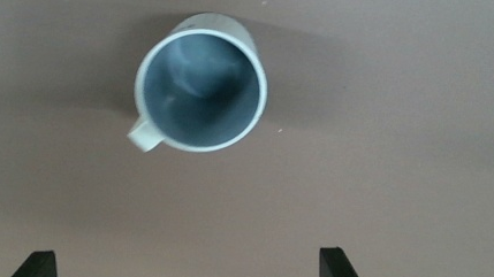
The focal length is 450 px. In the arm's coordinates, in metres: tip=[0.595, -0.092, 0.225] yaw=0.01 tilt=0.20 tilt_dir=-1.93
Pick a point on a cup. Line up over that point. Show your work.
Cup: at (199, 83)
Going straight down, the gripper lands at: (223, 84)
Gap right in the image ≈ -0.020 m
Gap up in the image ≈ 0.001 m
Image right, in the arm's axes = (cos(yaw), sin(yaw)) = (cos(0.01), sin(0.01)) = (1.000, 0.010)
Image up, in the arm's axes = (-sin(yaw), cos(yaw)) = (-0.010, 1.000)
Move = gap right * image right + gap up * image up = -0.020 * (1.000, 0.010) + 0.001 * (-0.010, 1.000) = (-0.020, 0.001) m
New position = tip + move = (0.595, -0.092) + (-0.020, 0.001) = (0.575, -0.091) m
Length of the move = sqrt((-0.020)^2 + 0.001^2) = 0.02002 m
Lined up before the move (within 0.02 m)? 0.02002 >= 0.02, so no
